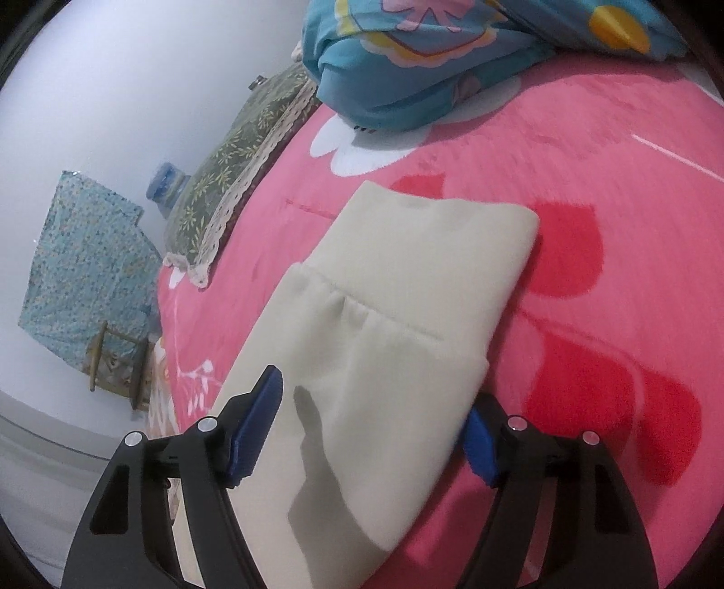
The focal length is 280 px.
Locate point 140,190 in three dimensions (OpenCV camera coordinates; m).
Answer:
(-1.408, -0.703, 1.277)

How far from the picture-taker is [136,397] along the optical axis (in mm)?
1086

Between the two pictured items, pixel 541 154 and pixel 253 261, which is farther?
pixel 253 261

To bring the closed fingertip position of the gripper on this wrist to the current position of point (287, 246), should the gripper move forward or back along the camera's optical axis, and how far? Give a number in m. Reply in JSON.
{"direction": "forward", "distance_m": 0.083}

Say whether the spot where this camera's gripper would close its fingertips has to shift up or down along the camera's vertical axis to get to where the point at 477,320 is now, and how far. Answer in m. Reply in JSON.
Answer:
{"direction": "up", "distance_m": 0.030}

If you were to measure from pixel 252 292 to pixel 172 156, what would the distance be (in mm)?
1759

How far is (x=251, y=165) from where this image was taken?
35.2cm

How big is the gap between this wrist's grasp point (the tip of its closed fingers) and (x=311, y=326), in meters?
0.034

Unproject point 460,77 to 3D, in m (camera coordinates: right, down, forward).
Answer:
(0.076, -0.169, 0.151)

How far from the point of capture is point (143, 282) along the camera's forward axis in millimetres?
1523

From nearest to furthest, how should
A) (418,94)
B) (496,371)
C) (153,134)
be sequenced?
1. (496,371)
2. (418,94)
3. (153,134)

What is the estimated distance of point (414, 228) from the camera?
0.124m

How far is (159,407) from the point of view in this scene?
377 mm

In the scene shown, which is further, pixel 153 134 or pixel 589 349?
pixel 153 134

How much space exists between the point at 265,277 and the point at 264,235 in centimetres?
6.1

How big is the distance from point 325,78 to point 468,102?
0.112m

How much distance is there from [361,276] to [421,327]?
0.042m

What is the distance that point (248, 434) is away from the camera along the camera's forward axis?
0.241ft

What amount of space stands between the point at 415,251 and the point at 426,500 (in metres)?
0.100

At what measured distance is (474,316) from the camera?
91 mm

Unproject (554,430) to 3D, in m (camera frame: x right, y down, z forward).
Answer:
(0.063, 0.042, 0.067)

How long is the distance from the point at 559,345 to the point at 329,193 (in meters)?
0.191

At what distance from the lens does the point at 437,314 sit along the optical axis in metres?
0.099

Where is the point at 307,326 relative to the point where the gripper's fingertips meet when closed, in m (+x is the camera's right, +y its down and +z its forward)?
(-0.026, -0.024, 0.003)

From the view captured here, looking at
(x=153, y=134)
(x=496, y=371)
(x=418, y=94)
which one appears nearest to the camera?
(x=496, y=371)

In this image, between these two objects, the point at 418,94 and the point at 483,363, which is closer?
the point at 483,363

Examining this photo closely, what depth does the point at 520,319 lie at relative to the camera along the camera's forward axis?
3.50 inches
